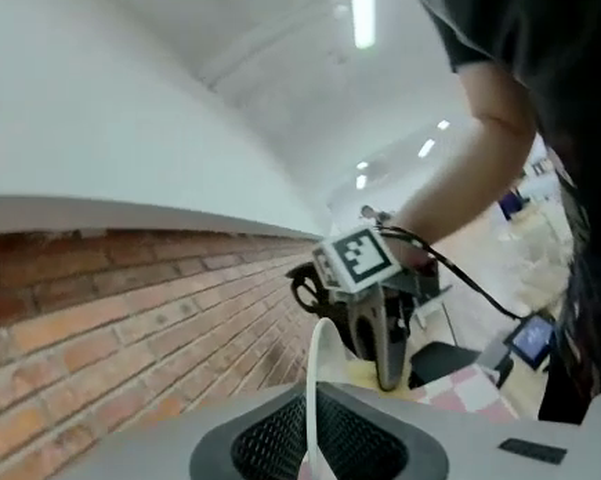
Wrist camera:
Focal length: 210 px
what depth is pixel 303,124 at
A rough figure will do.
2.8 metres
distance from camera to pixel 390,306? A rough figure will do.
0.2 metres
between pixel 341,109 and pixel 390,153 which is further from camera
Pixel 390,153
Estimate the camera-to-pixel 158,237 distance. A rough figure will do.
0.5 metres
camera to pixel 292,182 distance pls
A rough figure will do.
2.6 metres
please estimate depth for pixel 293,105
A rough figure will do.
2.6 metres
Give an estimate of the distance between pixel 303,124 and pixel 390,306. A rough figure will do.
3.1 metres
